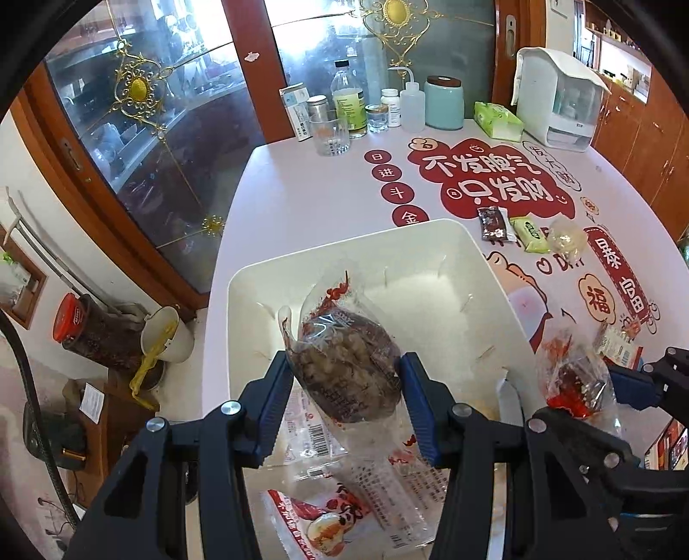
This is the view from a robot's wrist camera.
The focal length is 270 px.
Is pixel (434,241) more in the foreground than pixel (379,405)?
no

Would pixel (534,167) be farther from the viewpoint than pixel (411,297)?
yes

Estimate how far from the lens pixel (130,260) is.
0.809m

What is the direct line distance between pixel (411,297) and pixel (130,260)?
1.074m

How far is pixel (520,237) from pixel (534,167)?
0.282m

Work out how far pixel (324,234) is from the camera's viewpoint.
0.381m

